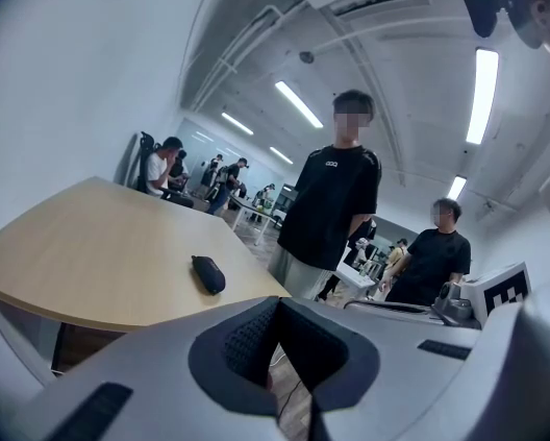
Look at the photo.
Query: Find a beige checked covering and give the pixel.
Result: Not found
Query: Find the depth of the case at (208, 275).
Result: Approx. 45 cm
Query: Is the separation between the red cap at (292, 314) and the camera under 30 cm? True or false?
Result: No red cap visible
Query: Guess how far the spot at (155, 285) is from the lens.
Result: Approx. 34 cm
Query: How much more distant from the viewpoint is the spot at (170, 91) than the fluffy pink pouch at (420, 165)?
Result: Not found
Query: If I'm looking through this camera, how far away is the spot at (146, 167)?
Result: Approx. 132 cm
